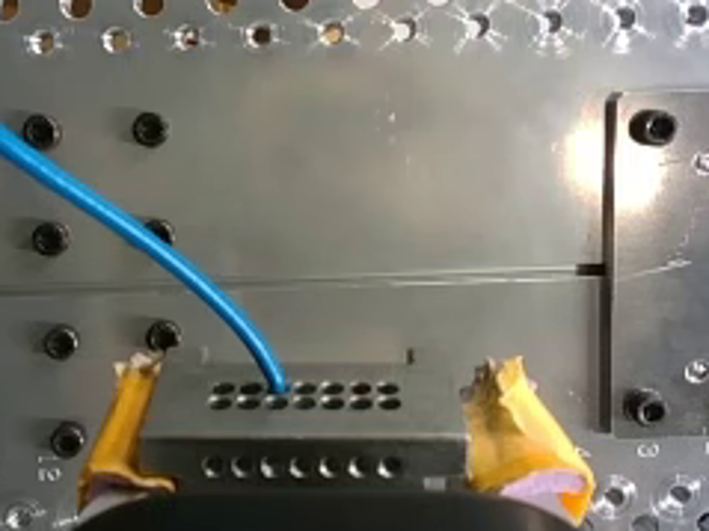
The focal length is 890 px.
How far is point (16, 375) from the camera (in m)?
0.264
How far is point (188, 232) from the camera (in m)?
0.257
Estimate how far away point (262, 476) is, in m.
0.107
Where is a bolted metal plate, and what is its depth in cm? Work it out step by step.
Location: (698, 209)
Endpoints: (700, 90), (700, 434)
Apparent size = 434 - 90 = 344 px
Actual size ≈ 9.9 cm
Depth = focal length · actual size / apparent size = 890 · 9.9 / 344 = 25.6 cm
